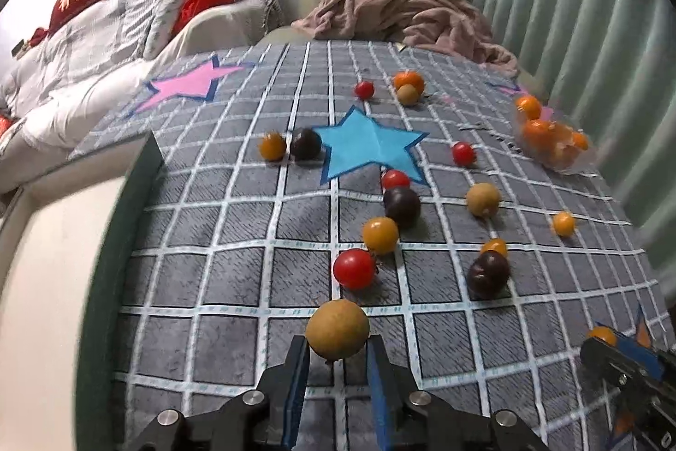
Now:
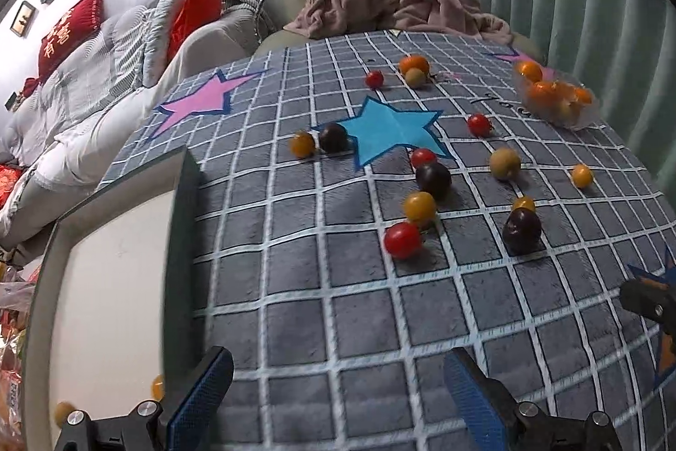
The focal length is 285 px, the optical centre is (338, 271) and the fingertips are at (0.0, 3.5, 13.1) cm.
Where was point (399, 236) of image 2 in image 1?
[351, 263]
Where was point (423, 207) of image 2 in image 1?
[384, 234]
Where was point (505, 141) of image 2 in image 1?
[488, 175]
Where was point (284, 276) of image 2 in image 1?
[222, 287]
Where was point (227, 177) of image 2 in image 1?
[190, 168]
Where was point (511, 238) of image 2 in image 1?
[475, 282]
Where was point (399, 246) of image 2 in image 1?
[349, 273]
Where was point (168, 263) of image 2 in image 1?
[100, 254]
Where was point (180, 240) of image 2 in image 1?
[121, 231]
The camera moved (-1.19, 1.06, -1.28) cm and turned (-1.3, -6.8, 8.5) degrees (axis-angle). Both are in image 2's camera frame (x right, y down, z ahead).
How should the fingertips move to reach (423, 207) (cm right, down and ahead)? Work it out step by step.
Same point in image 1: (384, 234)
Lens distortion: too large to triangulate
Depth ~ 16.9 cm
Right of the camera ~ 5.4 cm
Down from the camera ~ -4.0 cm
Offset = (right, down, depth) - fingertips = (5.4, -4.0, 16.9) - (0.0, 3.5, 13.1) = (5.4, -7.5, 3.8) cm
Between the fingers? no
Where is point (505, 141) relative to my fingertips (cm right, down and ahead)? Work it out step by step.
Same point in image 1: (488, 175)
Lens distortion: too large to triangulate
Depth ~ 21.8 cm
Right of the camera ~ 16.0 cm
Down from the camera ~ -12.4 cm
Offset = (right, down, depth) - fingertips = (16.0, -12.4, 21.8) - (0.0, 3.5, 13.1) = (16.0, -15.9, 8.7) cm
Between the fingers? no
